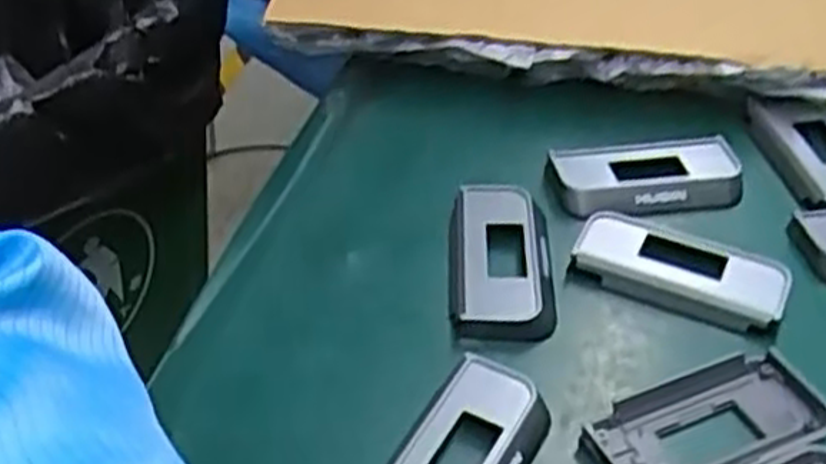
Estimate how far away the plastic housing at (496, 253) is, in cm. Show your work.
Edges: (503, 185), (503, 340)
True span ≈ 5.8 cm
Apparent span = 340 - 185 = 155 px
Focal length ≈ 980 px
Distance = focal length * true span / apparent span = 980 * 5.8 / 155 = 36.7 cm
